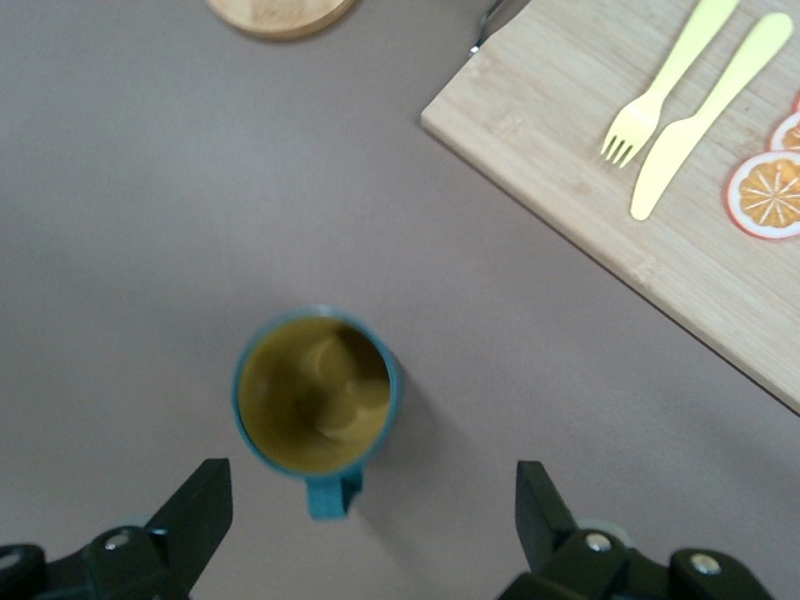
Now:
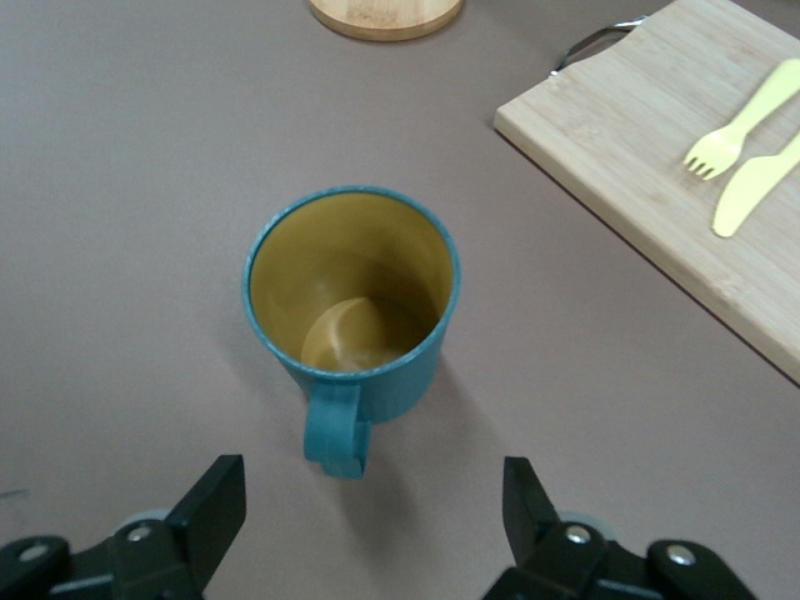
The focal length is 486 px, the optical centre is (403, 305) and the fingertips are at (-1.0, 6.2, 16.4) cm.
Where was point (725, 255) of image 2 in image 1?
[641, 238]
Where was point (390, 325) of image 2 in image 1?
[360, 357]
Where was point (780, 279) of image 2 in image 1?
[689, 253]
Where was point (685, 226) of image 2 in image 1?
[605, 214]
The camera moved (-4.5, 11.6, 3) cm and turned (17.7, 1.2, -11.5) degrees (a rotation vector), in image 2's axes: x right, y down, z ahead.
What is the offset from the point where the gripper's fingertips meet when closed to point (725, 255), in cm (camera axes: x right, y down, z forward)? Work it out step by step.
In image 1: (641, 238)
Lens distortion: small
With the camera's turn undone = (641, 238) rotated by (-17.7, -1.2, 11.5) degrees = (627, 437)
Parallax in y = 437 - 255 = 182 px
Pixels from centre = 437 - 305 = 132 px
Depth = (focal length · move down - pixels from centre · move ahead) / parallax = (486 · 11.6 - 132 · 3) / 182 = (5637.6 - 396) / 182 = 5241.6 / 182 = 28.8 cm
Right of the camera ≈ 19.3 cm
Down from the camera ≈ -3.0 cm
From the fingertips = (right, down, depth) - fingertips = (19.3, -3.0, 28.8) - (-1.0, 6.2, 16.4) = (20.3, -9.2, 12.4) cm
Between the fingers? no
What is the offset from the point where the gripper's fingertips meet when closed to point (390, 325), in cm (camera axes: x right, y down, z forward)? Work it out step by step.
In image 1: (360, 357)
Lens distortion: small
With the camera's turn undone = (360, 357) rotated by (-17.7, -1.2, 11.5) degrees = (319, 507)
Parallax in y = 507 - 325 = 182 px
Pixels from centre = 507 - 305 = 202 px
Depth = (focal length · move down - pixels from centre · move ahead) / parallax = (486 · 11.6 - 202 · 3) / 182 = (5637.6 - 606) / 182 = 5031.6 / 182 = 27.6 cm
Right of the camera = (x - centre x) · depth / focal length = (390 - 403) · 27.6 / 486 = -0.7 cm
Down from the camera = (y - centre y) · depth / focal length = (325 - 305) · 27.6 / 486 = 1.1 cm
From the fingertips = (right, down, depth) - fingertips = (-0.7, 1.1, 27.6) - (-1.0, 6.2, 16.4) = (0.3, -5.1, 11.2) cm
Between the fingers? no
